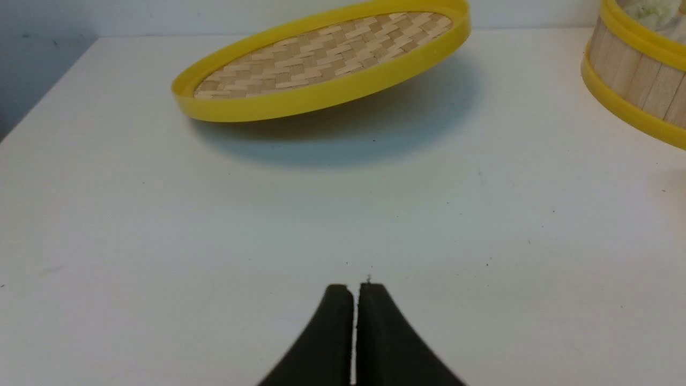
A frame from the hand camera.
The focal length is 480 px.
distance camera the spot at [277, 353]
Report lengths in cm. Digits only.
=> 25.2
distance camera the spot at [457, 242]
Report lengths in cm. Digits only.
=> 30.6
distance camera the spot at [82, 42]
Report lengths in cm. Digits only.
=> 57.9
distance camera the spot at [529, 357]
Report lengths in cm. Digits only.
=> 24.6
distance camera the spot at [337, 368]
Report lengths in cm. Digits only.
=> 7.9
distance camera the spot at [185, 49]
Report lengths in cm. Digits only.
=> 53.2
